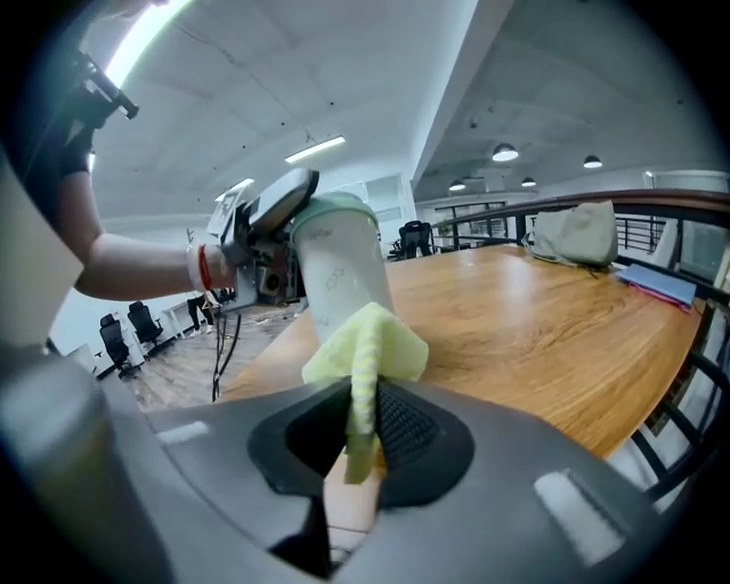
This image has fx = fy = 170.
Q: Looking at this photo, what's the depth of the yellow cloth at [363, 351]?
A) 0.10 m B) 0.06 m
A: A
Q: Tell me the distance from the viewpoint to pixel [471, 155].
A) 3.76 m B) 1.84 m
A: A
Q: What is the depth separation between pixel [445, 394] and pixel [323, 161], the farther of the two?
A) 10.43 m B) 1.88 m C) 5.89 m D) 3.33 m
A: D
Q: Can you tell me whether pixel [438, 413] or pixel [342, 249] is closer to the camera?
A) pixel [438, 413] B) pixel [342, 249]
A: A
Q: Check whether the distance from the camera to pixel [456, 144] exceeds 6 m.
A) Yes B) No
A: B
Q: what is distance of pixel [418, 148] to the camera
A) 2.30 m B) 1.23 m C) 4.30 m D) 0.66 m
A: A
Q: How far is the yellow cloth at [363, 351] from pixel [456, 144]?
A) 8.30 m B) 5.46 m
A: B
